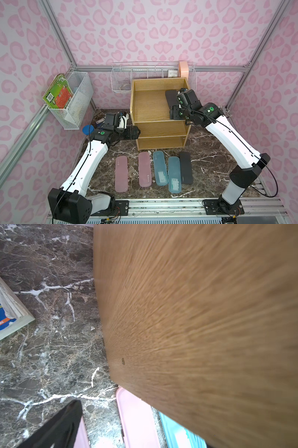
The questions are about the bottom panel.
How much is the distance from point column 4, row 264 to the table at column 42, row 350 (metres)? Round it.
Roughly 0.20 m
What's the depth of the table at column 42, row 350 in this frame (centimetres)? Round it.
Roughly 25 cm
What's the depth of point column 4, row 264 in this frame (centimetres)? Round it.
Roughly 25 cm
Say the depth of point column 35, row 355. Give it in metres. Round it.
Roughly 0.24 m
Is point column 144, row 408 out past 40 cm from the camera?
No
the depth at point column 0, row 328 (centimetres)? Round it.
Roughly 21 cm
